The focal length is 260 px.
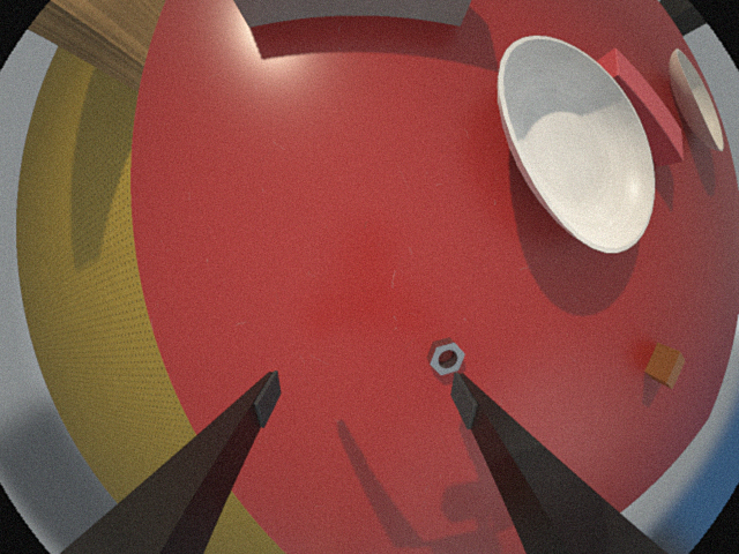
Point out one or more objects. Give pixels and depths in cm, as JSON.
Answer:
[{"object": "block", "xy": [652, 361], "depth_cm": 15.7}, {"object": "nut", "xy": [450, 361], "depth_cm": 15.2}, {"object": "bowl", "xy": [576, 142], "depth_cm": 13.6}]

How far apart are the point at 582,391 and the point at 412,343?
6.85 inches

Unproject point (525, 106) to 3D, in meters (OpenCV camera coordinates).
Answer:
(0.109, -0.118, 0.133)

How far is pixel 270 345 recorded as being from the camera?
155mm

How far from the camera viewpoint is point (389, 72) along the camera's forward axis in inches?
5.32

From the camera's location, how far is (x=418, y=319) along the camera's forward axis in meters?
0.15

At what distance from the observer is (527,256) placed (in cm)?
15.0

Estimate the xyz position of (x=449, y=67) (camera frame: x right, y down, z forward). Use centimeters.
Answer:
(5.5, -14.4, 13.4)

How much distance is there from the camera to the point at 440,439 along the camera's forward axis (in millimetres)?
165

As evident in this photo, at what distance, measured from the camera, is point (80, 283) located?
105.0 centimetres

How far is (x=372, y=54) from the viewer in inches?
5.24

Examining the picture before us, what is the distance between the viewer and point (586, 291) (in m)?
0.15

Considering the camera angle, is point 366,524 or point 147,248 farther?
point 366,524

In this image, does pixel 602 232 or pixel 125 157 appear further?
pixel 125 157

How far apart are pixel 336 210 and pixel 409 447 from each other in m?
0.17

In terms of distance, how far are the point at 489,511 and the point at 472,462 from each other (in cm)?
10.7

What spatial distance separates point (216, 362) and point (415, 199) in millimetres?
171

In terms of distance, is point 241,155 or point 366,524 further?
point 366,524
